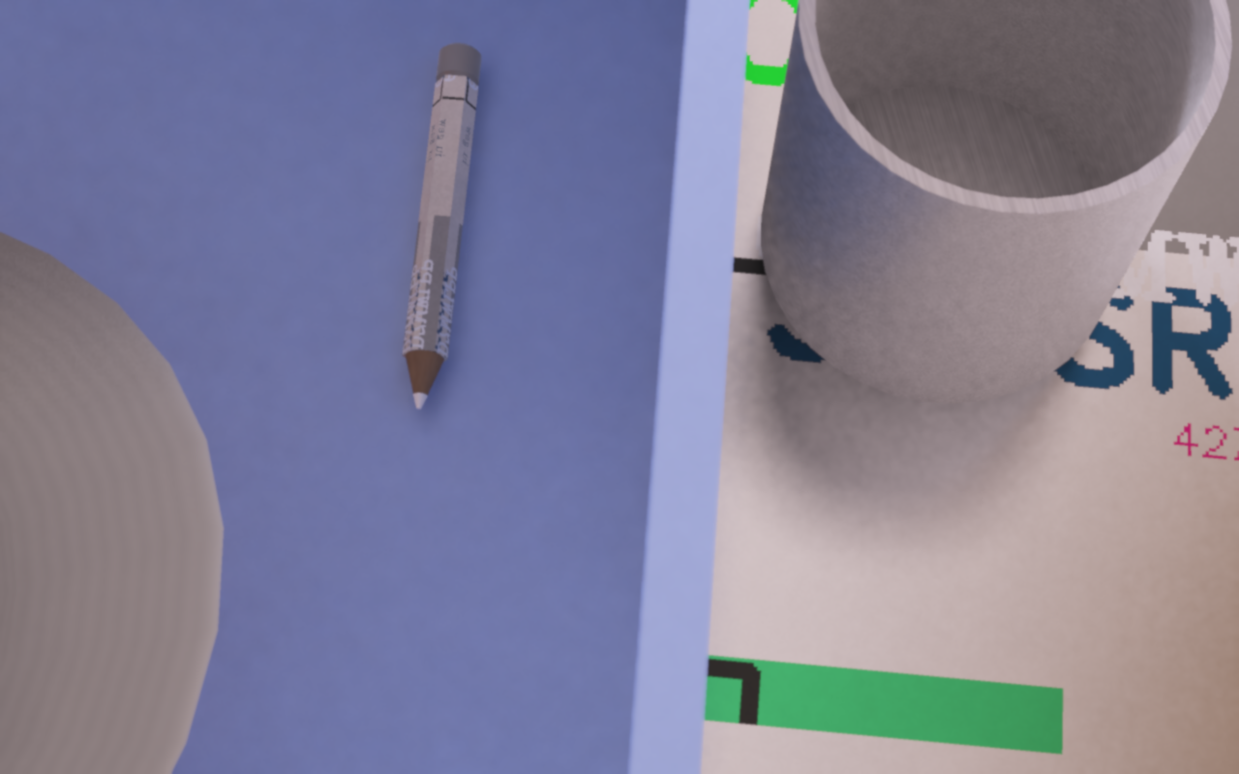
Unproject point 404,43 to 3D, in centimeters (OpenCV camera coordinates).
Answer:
(-5.0, -8.0, 48.7)

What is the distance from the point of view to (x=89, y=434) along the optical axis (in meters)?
0.337

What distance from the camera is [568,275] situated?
0.465 metres

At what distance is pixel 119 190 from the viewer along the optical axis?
47.1cm

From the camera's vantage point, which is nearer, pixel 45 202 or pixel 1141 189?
pixel 1141 189

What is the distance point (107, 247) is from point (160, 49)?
51 mm

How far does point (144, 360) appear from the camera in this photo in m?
0.347

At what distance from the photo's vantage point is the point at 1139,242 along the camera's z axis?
1.368 feet

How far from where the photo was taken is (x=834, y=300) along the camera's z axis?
43.5 cm

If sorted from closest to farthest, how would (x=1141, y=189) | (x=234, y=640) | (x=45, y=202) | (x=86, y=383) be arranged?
(x=86, y=383) < (x=1141, y=189) < (x=234, y=640) < (x=45, y=202)

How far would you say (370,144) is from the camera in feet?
1.563

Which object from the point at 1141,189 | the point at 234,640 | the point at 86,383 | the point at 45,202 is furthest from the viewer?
the point at 45,202

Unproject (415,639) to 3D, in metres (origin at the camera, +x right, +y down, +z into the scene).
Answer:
(-0.042, 0.052, 0.433)

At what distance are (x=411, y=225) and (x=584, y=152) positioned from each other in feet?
0.141

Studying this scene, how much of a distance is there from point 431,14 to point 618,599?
0.148m

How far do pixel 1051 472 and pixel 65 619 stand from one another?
8.90 inches

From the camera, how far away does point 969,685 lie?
434mm

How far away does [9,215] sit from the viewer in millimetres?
468

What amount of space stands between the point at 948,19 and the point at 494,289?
11.6 centimetres

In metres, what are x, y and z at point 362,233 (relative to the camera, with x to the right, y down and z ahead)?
(-0.057, -0.034, 0.468)

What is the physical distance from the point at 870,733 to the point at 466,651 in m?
0.085

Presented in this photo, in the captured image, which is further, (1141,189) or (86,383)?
(1141,189)

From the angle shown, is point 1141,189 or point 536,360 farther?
point 536,360
